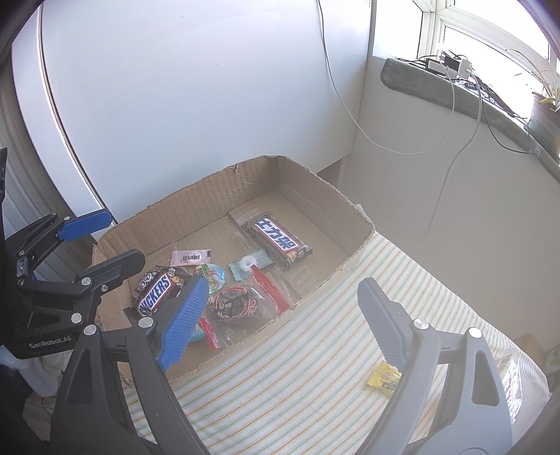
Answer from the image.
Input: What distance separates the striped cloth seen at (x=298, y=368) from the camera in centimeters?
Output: 16.2
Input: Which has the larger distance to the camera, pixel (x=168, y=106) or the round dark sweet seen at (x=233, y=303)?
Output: pixel (x=168, y=106)
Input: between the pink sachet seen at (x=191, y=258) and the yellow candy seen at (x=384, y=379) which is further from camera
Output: pink sachet
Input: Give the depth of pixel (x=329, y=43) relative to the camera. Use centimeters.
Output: 31.0
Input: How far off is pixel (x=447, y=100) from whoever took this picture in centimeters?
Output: 31.2
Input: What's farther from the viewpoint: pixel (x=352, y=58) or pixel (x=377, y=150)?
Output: pixel (x=377, y=150)
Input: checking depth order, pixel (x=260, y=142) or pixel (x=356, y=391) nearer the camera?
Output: pixel (x=356, y=391)
